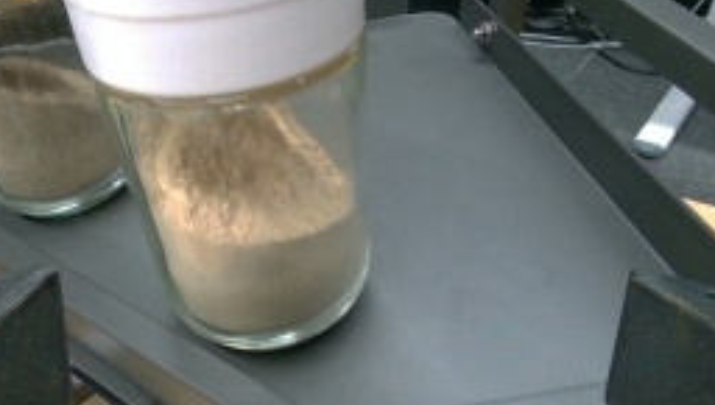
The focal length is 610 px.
From where the picture was taken, point (627, 372) is about 91 millimeters away.
In this image, the depth of point (115, 29) is roughly 91 millimeters.
The distance between the lens and point (663, 255) is 162 millimeters.
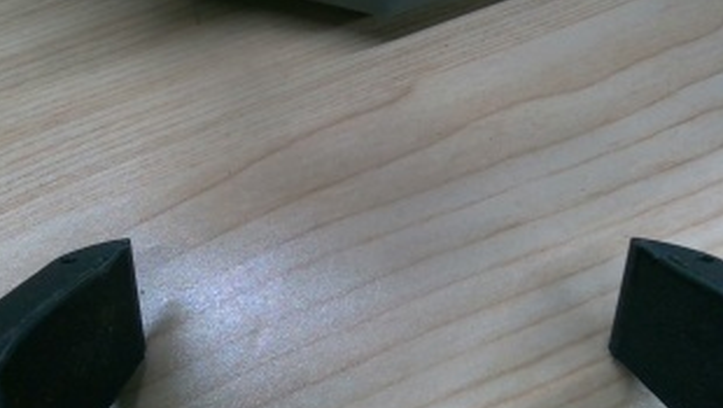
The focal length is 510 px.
From where the picture was taken, point (409, 287) is about 129 millimeters away.
In this image, the depth of point (92, 301) is roughly 76 millimeters.
The distance between the lens and point (458, 273) is 131 millimeters.
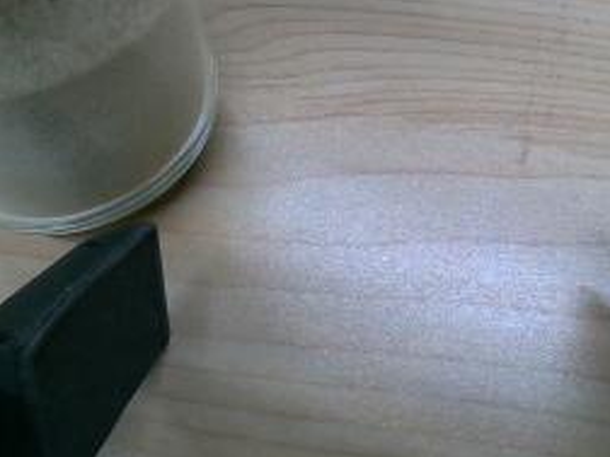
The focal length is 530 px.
From where the picture was taken, point (601, 8) is about 71 millimeters away.
In this image, the depth of point (398, 264) is roughly 56 millimeters.
The distance between the lens and point (354, 22) is 73 millimeters.
